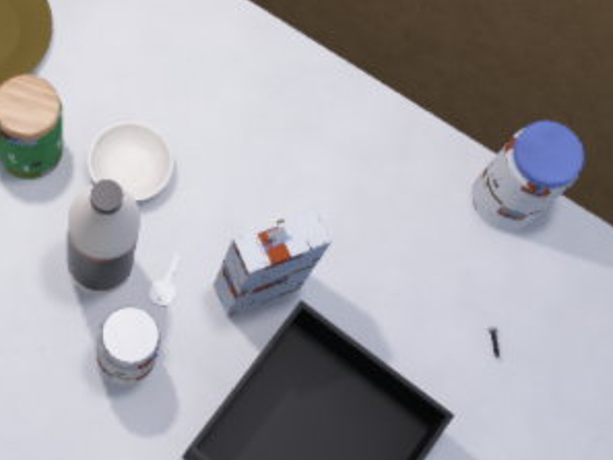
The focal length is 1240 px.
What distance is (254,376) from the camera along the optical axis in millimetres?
1290

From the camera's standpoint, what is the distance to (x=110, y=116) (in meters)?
1.356

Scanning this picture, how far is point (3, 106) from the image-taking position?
120.5cm

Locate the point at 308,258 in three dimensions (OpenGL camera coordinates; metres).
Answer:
(0.001, -0.028, -1.209)

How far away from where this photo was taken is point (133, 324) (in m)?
1.188

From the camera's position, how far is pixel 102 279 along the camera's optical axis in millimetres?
1235

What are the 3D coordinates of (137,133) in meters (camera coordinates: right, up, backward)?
(-0.183, 0.106, -1.339)

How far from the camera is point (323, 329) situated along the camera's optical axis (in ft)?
4.187

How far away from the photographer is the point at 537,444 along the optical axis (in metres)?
1.328

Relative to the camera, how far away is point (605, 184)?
1.927m

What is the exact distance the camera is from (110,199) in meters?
1.101
